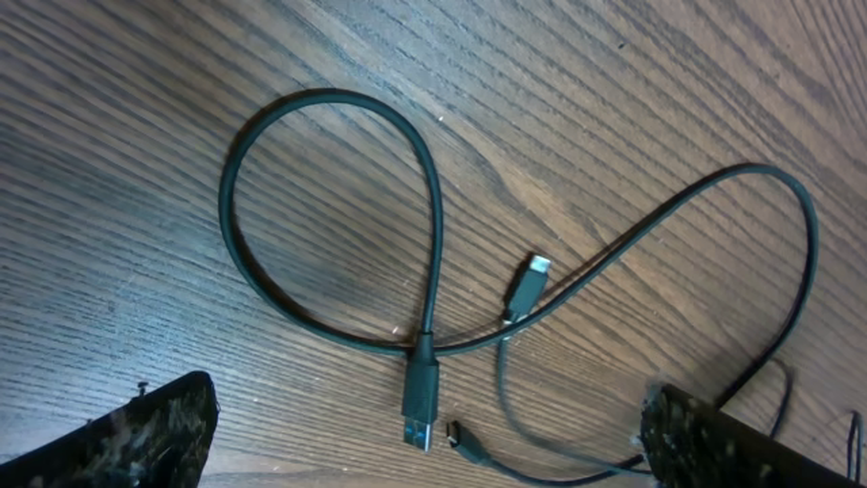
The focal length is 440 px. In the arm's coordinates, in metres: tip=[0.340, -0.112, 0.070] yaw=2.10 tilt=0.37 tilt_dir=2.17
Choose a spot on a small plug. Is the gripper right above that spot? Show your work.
Small plug: at (423, 366)
Where the gripper would land: (354, 250)
Error right in the image ≈ 0.025 m
Error up in the image ≈ -0.056 m
Image right, in the arm's axes = (cos(yaw), sin(yaw)) = (cos(2.10), sin(2.10)) = (-0.505, 0.863)
Image up, in the arm's axes = (-sin(yaw), cos(yaw)) = (-0.863, -0.505)
Move = error right × image right + error up × image up = 0.025 × (-0.505, 0.863) + (-0.056) × (-0.863, -0.505) = (0.036, 0.050) m
Goal = tip + move = (0.340, -0.112) + (0.036, 0.050) = (0.376, -0.062) m
Length of the move = √(0.036² + 0.050²) = 0.062 m
Lined up (within 0.02 m)? 0.062 ≥ 0.02, so no
